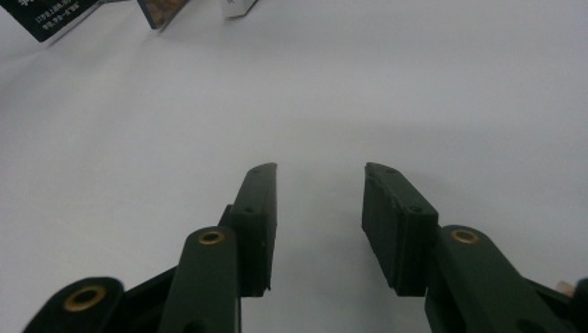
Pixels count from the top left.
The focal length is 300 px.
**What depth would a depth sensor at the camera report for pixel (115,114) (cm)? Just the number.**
19

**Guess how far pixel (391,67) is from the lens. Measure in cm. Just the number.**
16

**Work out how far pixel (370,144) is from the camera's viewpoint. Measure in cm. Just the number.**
13

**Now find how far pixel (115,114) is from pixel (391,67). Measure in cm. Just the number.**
17

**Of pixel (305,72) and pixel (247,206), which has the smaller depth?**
pixel (247,206)

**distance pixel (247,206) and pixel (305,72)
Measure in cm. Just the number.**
12

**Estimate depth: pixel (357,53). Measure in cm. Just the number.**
17

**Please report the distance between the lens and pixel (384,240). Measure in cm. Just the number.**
8

